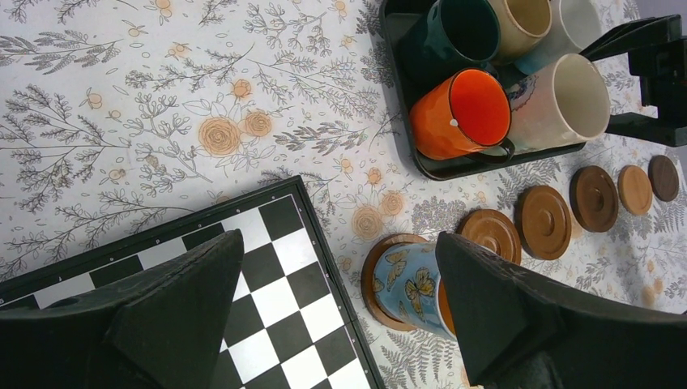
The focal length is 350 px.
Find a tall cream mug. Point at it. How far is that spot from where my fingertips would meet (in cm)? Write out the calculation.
Where the fingertips would meet: at (340, 242), depth ≈ 14.9 cm
Tall cream mug: at (573, 111), depth ≈ 39.1 cm
Forward = object depth − fingertip depth = 39.1 − 14.9 = 24.2 cm
Right of the fingertips ≈ 26.2 cm
Down from the fingertips ≈ -11.7 cm
Straight-line distance = √(forward² + right² + down²) = √(24.2² + 26.2² + (-11.7)²) = 37.5 cm
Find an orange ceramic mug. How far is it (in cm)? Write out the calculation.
Pixel: (473, 92)
Edge pixels: (411, 123), (510, 113)
Span in the image = √((510 − 411)² + (123 − 113)²) = 100 px
Actual span ≈ 11.0 cm
Depth = focal length × actual span ÷ span in the image = 350 × 11.0 ÷ 100 = 38.5 cm
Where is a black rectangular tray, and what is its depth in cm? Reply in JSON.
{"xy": [437, 172], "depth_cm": 44.0}
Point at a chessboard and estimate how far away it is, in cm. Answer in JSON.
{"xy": [294, 344], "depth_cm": 32.9}
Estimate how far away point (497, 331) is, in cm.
9.8
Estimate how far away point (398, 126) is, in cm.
43.1
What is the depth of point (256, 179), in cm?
35.3
